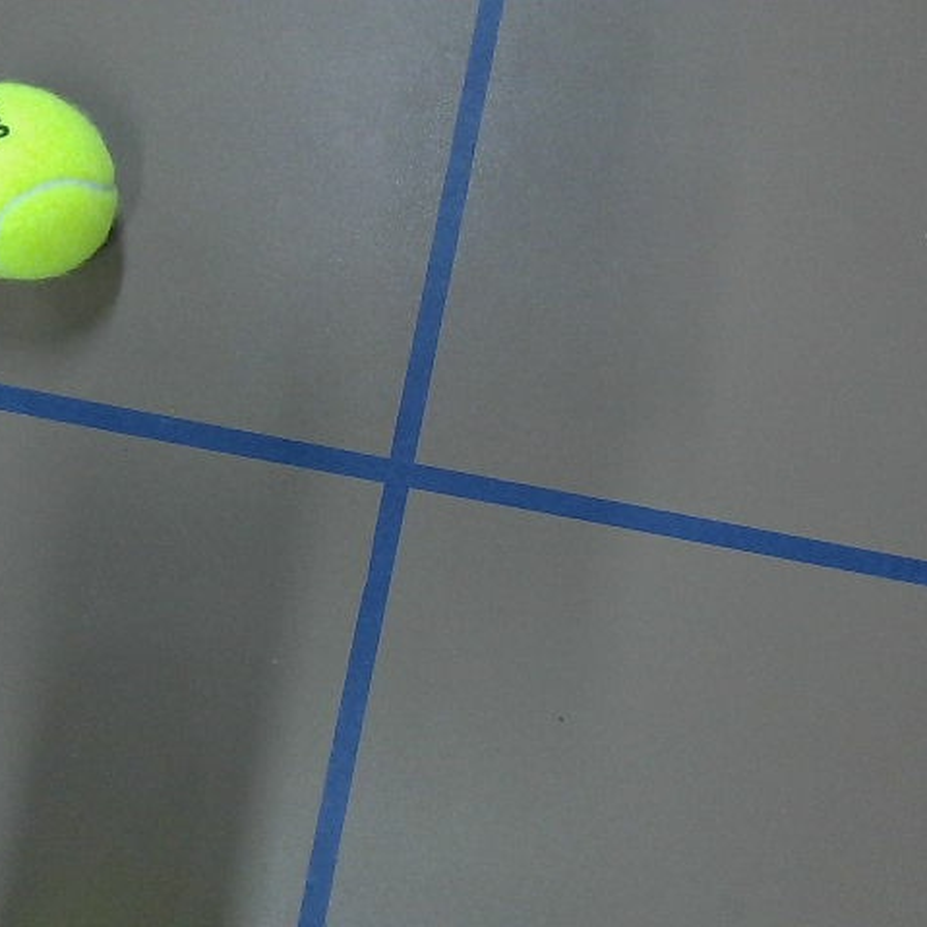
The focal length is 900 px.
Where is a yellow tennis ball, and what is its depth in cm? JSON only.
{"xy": [8, 167], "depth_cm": 29.7}
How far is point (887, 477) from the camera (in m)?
0.369
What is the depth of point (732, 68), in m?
0.382
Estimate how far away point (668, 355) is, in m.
0.368
